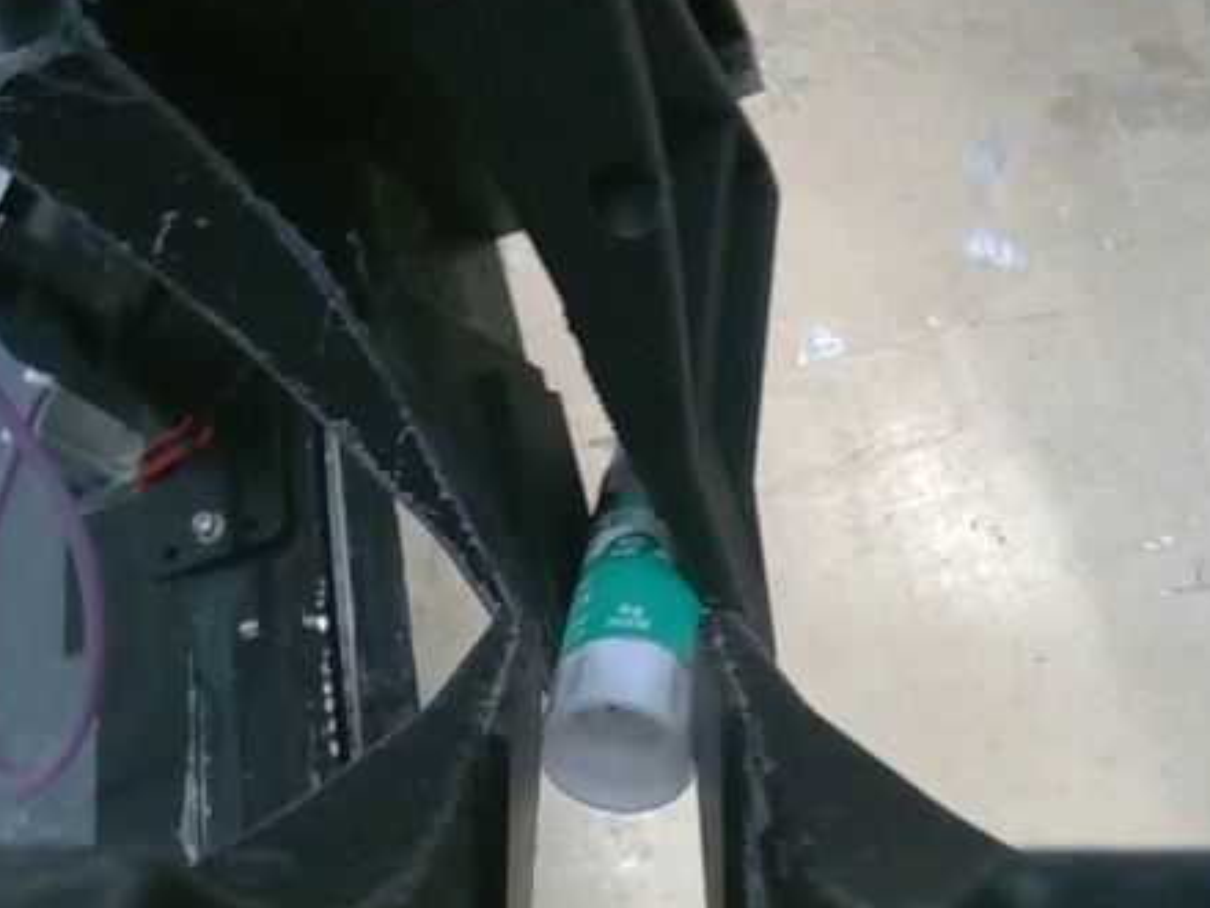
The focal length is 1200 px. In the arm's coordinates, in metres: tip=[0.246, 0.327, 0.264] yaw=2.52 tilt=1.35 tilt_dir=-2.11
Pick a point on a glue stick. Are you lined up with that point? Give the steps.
Glue stick: at (622, 672)
Where the gripper would land if lowered vertically: (617, 720)
Offset right in the image ≈ 0.002 m
Offset up in the image ≈ 0.005 m
Image right, in the arm's axes = (cos(yaw), sin(yaw)) = (cos(2.52), sin(2.52)) = (-0.813, 0.582)
Image up, in the arm's axes = (-sin(yaw), cos(yaw)) = (-0.582, -0.813)
Move = offset right × image right + offset up × image up = 0.002 × (-0.813, 0.582) + 0.005 × (-0.582, -0.813) = (-0.005, -0.003) m
Target = tip + move = (0.246, 0.327) + (-0.005, -0.003) = (0.241, 0.324) m
Distance to move = √((-0.005)² + (-0.003)²) = 0.006 m
Lined up (within 0.02 m)? 0.006 < 0.02, so yes
